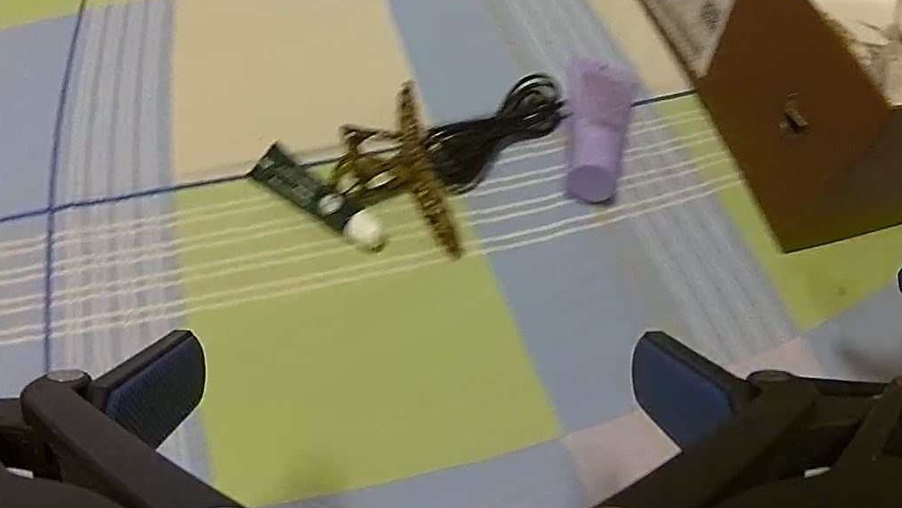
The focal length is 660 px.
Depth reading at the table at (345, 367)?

It's roughly 28.1 centimetres from the lens.

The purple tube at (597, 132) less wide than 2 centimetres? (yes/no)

No

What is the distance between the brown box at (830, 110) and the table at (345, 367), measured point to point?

I'd say 26.3 centimetres.

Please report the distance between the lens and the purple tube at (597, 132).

I'd say 34.5 centimetres.

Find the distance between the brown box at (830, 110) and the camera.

Close to 27.9 centimetres.

